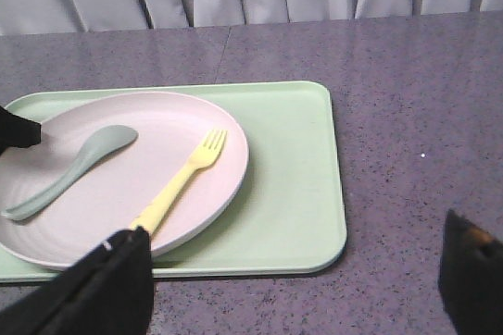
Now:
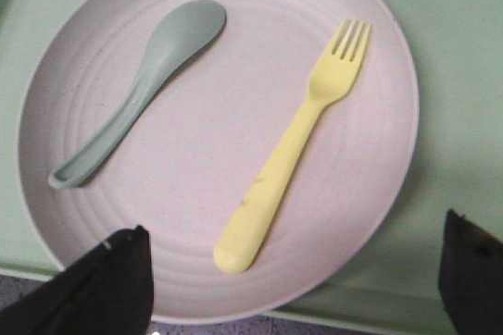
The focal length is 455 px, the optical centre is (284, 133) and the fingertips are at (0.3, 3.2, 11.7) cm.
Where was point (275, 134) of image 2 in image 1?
[164, 185]
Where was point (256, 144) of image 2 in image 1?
[150, 192]
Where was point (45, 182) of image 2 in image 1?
out of view
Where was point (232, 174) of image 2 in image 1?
[133, 207]
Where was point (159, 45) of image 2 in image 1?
[90, 145]
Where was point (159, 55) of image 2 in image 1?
[90, 150]
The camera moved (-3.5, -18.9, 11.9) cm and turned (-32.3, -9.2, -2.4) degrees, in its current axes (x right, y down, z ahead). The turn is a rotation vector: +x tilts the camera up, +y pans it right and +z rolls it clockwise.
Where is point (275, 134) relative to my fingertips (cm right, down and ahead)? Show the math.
Match in image 1: (164, 185)
Lens distortion: small
With the camera's turn undone = (164, 185) rotated by (32.3, 9.2, 2.4) degrees = (237, -89)
Shift in y = -89 - 134 = -223 px
Pixels from centre = -89 - 133 = -222 px
Depth = (focal length * move down - pixels from centre * move ahead) / shift = (455 * (-18.9) - (-222) * 11.9) / (-223) = (-8599.5 - (-2641.8)) / (-223) = -5957.7 / (-223) = 26.7 cm
Right of the camera = (x - centre x) * depth / focal length = (275 - 284) * 26.7 / 455 = -0.5 cm
Down from the camera = (y - centre y) * depth / focal length = (134 - 133) * 26.7 / 455 = 0.1 cm
From the fingertips = (right, down, depth) - fingertips = (-0.5, 0.1, 26.7) - (0.3, 3.2, 11.7) = (-0.8, -3.1, 15.0) cm
Between the fingers? no
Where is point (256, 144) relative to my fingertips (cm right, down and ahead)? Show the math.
Match in image 1: (150, 192)
Lens distortion: small
With the camera's turn undone = (150, 192) rotated by (32.3, 9.2, 2.4) degrees = (223, -81)
Shift in y = -81 - 144 = -225 px
Pixels from centre = -81 - 133 = -214 px
Depth = (focal length * move down - pixels from centre * move ahead) / shift = (455 * (-18.9) - (-214) * 11.9) / (-225) = (-8599.5 - (-2546.6)) / (-225) = -6052.9 / (-225) = 26.9 cm
Right of the camera = (x - centre x) * depth / focal length = (256 - 284) * 26.9 / 455 = -1.7 cm
Down from the camera = (y - centre y) * depth / focal length = (144 - 133) * 26.9 / 455 = 0.7 cm
From the fingertips = (right, down, depth) - fingertips = (-1.7, 0.7, 26.9) - (0.3, 3.2, 11.7) = (-2.0, -2.5, 15.2) cm
Between the fingers? no
